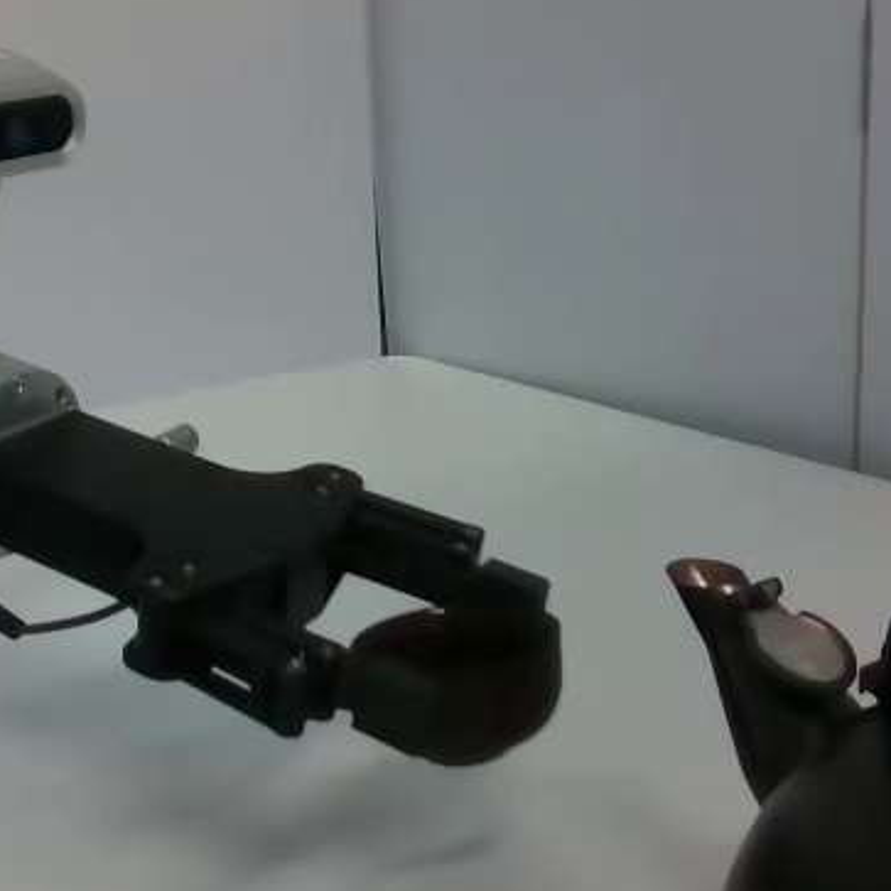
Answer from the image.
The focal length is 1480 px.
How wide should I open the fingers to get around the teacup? 54 mm.
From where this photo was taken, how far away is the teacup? 329 mm.
